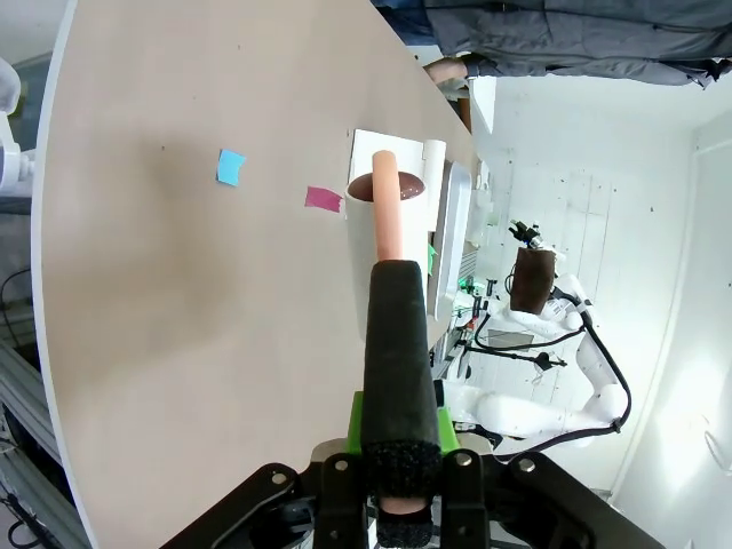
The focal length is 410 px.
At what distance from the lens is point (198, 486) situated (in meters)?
0.287

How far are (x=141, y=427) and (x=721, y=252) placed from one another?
3576 millimetres

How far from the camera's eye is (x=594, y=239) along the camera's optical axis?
3407 mm

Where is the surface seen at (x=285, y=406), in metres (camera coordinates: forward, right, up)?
(0.404, -0.082, -0.128)

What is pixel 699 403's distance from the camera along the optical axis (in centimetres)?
230.1

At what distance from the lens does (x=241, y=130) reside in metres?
0.278

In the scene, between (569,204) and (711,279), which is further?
(569,204)

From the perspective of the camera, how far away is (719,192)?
7.883 ft

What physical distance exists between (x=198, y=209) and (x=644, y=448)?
430.7 centimetres

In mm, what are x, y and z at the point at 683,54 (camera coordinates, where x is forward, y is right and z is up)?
(486, 550, 392)

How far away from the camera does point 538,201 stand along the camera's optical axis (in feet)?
11.725

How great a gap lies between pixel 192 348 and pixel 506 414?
3.127 feet

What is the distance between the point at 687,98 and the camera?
8.037ft

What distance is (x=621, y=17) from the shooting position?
490 mm

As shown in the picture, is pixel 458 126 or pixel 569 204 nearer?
pixel 458 126

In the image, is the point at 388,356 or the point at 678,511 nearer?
the point at 388,356

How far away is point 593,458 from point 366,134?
4411mm
